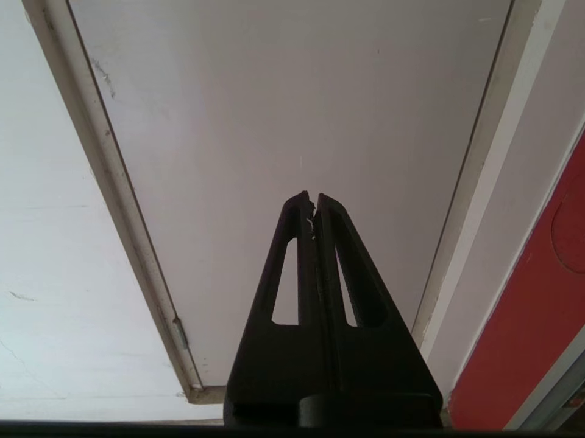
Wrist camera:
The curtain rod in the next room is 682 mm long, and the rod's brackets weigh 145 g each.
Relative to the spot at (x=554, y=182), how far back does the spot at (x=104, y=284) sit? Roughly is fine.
120 millimeters.
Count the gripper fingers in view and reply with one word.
Two
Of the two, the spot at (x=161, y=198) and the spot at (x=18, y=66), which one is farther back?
The spot at (x=161, y=198).
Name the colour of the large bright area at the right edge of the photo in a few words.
Bright red
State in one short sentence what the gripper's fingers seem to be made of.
The gripper's fingers seem to be made of plastic.
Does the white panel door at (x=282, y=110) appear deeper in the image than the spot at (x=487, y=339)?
No.
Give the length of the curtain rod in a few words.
682 mm
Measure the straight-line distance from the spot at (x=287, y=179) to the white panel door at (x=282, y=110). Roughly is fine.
113 millimeters.
